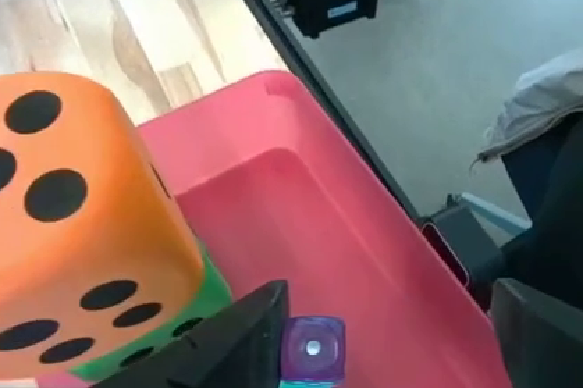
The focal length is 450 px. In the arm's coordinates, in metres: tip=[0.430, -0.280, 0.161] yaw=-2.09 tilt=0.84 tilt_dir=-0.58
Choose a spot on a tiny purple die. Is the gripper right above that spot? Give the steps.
Tiny purple die: at (315, 349)
Spot straight below the gripper: (352, 386)
Offset right in the image: about -0.018 m
Offset up in the image: about -0.016 m, after correcting for the viewing angle (in raw pixels, the point is above the landing spot)
Image right, in the arm's axes = (cos(yaw), sin(yaw)) = (cos(-2.09), sin(-2.09)) = (-0.496, -0.868)
Image up, in the arm's axes = (-sin(yaw), cos(yaw)) = (0.868, -0.496)
Move = offset right * image right + offset up * image up = -0.018 * (-0.496, -0.868) + (-0.016) * (0.868, -0.496) = (-0.005, 0.024) m
Goal = tip + move = (0.430, -0.280) + (-0.005, 0.024) = (0.425, -0.256) m
Distance to move = sqrt((-0.005)^2 + 0.024^2) = 0.025 m
Lined up (within 0.02 m)? 0.025 >= 0.02, so no
